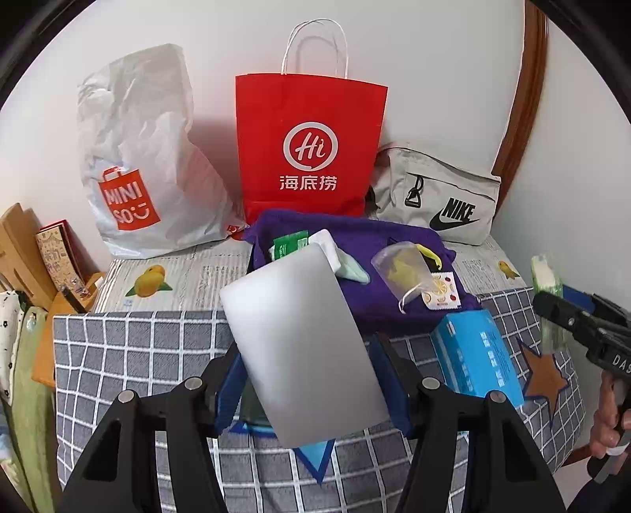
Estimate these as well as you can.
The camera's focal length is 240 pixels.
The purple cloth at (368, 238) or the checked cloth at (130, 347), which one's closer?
Should be the checked cloth.
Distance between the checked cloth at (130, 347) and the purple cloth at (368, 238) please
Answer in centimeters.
Close to 42.0 centimeters.
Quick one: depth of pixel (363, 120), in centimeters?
I'd say 31.5 centimeters.
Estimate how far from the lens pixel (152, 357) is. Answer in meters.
Roughly 0.241 meters from the viewpoint.
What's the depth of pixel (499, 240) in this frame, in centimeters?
It's roughly 61.9 centimeters from the lens.
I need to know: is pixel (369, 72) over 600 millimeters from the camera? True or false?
false
